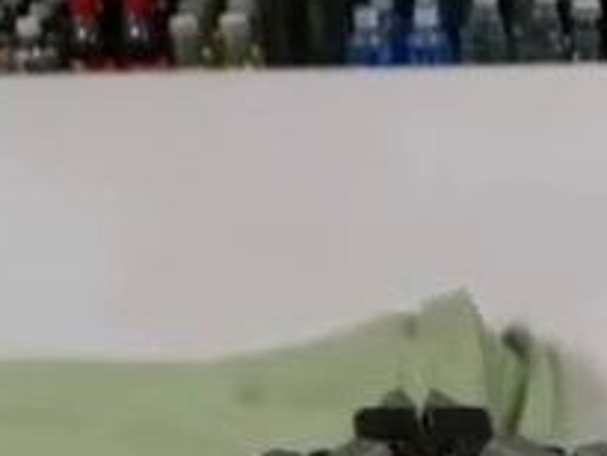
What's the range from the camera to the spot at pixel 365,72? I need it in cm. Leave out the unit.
60.2
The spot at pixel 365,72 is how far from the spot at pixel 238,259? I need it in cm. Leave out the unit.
20.3
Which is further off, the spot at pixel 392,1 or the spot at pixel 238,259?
spot at pixel 392,1
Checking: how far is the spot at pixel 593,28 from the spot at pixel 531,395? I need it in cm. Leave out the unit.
106.8
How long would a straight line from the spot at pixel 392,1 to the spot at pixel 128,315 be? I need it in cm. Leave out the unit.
106.1
